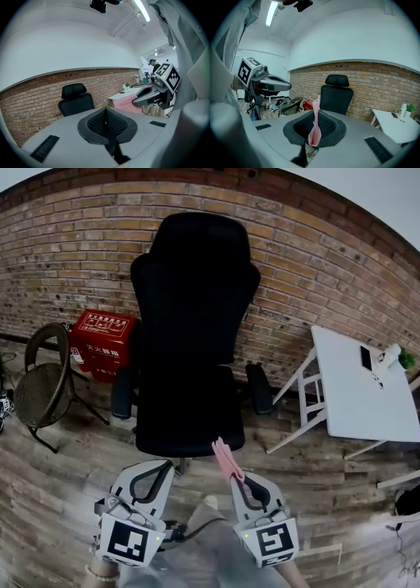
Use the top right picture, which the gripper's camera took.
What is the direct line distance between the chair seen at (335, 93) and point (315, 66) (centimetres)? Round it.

101 centimetres.

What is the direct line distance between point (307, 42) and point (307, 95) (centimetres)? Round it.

195 centimetres.

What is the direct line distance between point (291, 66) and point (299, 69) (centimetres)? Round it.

68 centimetres.

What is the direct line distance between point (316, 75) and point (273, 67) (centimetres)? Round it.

262 centimetres.

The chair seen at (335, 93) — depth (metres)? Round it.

0.87 metres.

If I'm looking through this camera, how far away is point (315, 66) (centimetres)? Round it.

147 centimetres.

